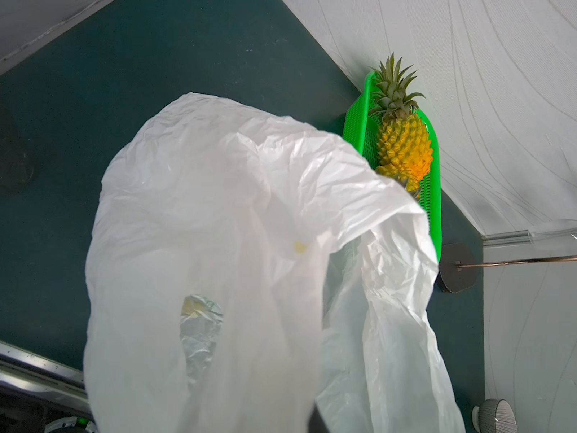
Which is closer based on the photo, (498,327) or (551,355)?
(551,355)

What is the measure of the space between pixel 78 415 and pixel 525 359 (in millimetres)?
971

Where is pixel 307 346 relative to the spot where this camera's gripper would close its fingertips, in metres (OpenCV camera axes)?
(0.015, 0.028, 0.058)

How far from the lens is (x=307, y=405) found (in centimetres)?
6.3

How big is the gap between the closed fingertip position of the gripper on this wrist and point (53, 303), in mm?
288

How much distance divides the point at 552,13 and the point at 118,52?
2.365 ft

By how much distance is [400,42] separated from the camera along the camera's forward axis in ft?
1.78

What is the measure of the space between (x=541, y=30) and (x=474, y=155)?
298 millimetres

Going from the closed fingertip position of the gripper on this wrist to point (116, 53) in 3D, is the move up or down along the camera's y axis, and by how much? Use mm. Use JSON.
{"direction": "up", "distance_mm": 261}

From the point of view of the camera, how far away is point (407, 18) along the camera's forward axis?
504 millimetres

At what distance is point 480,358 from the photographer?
2.307 ft

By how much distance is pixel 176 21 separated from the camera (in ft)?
1.25

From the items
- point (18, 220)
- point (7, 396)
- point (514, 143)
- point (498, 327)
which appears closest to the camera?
point (7, 396)

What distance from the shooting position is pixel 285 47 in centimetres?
51.1

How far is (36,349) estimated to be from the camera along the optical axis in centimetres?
23.4

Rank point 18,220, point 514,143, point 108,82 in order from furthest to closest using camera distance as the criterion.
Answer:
point 514,143 → point 108,82 → point 18,220

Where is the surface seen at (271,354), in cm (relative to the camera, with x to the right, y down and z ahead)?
(-1.0, 7.4, 14.0)

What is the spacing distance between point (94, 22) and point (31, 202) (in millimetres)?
245

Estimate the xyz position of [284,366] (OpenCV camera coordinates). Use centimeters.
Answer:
(-0.2, 6.7, 11.8)

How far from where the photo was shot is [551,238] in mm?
779

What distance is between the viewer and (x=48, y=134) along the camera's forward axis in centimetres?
26.8

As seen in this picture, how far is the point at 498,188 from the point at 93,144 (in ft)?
3.25

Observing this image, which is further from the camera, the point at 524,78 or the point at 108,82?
the point at 524,78

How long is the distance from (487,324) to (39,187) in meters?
1.08

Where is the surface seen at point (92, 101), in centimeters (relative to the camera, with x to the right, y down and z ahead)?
(-25.3, -13.8, 29.7)

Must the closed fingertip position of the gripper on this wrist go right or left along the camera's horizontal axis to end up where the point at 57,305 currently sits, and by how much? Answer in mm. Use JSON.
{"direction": "left", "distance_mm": 240}
